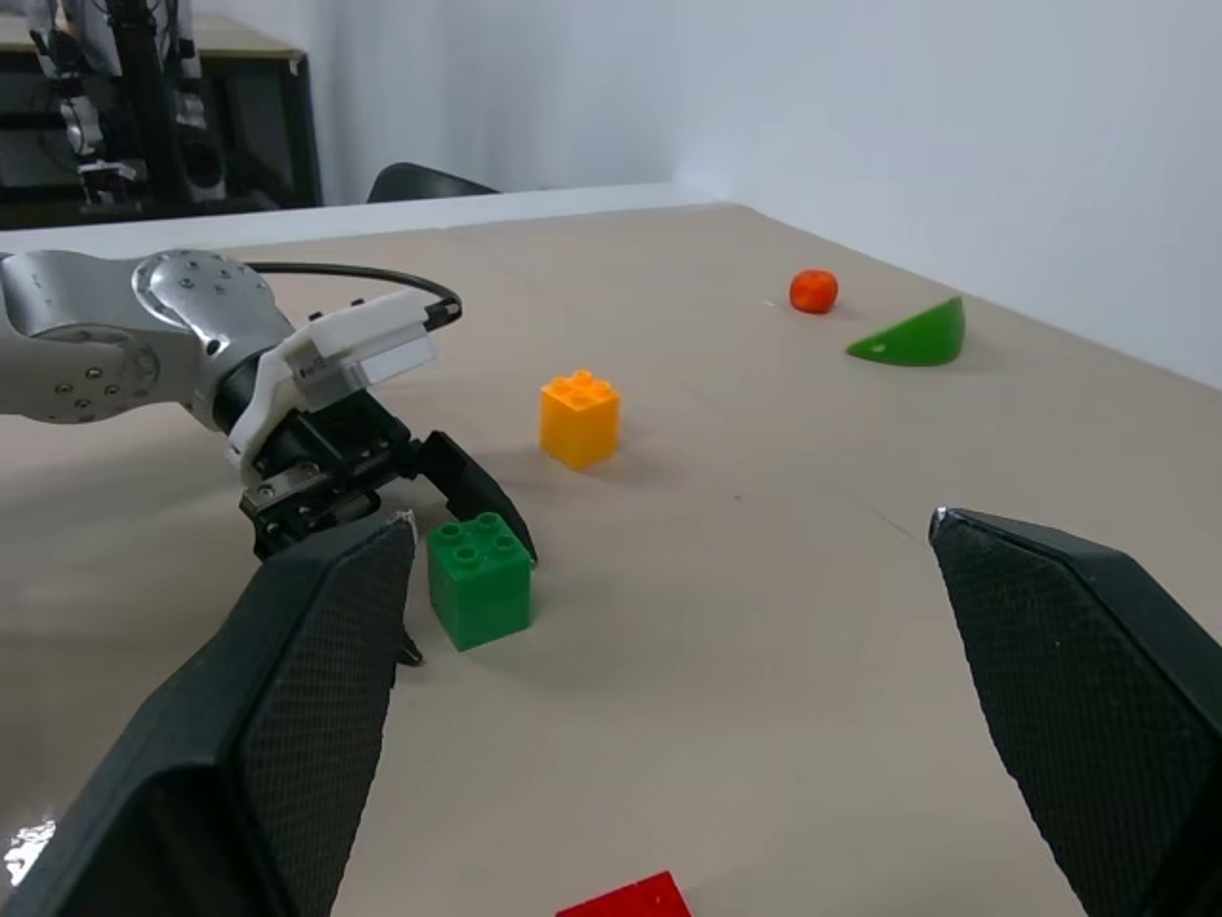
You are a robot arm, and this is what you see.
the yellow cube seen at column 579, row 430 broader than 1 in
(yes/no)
yes

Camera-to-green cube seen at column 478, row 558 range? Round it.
I'd say 11 in.

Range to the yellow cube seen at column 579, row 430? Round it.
Around 15 in.

